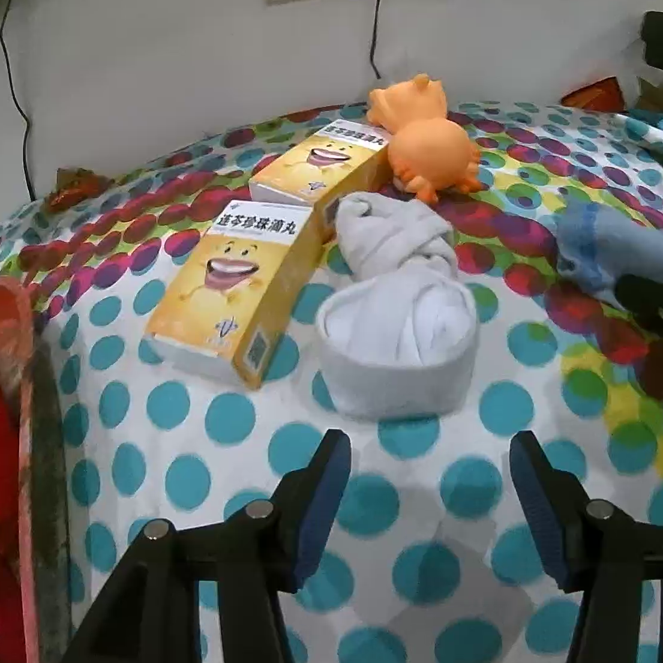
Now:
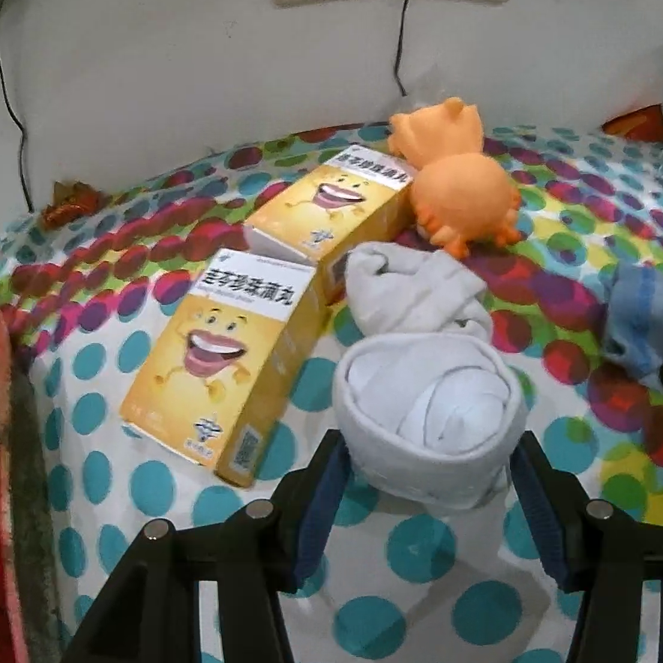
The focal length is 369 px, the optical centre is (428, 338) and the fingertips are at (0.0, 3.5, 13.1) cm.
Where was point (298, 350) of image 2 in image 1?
[299, 275]
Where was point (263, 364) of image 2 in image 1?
[272, 276]
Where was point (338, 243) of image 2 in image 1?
[330, 190]
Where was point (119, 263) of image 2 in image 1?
[128, 231]
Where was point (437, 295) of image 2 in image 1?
[407, 232]
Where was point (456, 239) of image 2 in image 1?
[427, 187]
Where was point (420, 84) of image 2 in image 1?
[393, 69]
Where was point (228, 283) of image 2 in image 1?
[239, 223]
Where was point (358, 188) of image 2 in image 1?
[344, 150]
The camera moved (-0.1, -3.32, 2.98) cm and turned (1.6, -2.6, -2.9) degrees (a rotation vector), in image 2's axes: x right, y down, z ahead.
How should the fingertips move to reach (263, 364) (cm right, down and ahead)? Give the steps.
In image 1: (272, 276)
Lens distortion: too large to triangulate
Depth ≈ 11.4 cm
Right of the camera ≈ -5.5 cm
Down from the camera ≈ 0.9 cm
Offset = (right, down, depth) - fingertips = (-5.5, 0.9, 11.4) - (0.0, 3.5, 13.1) = (-5.5, -2.6, -1.7) cm
Between the fingers? no
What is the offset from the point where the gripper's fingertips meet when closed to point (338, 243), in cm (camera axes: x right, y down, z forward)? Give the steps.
In image 1: (330, 190)
Lens distortion: too large to triangulate
Depth ≈ 14.6 cm
Right of the camera ≈ -3.7 cm
Down from the camera ≈ -3.9 cm
Offset = (right, down, depth) - fingertips = (-3.7, -3.9, 14.6) - (0.0, 3.5, 13.1) = (-3.7, -7.4, 1.5) cm
Between the fingers? no
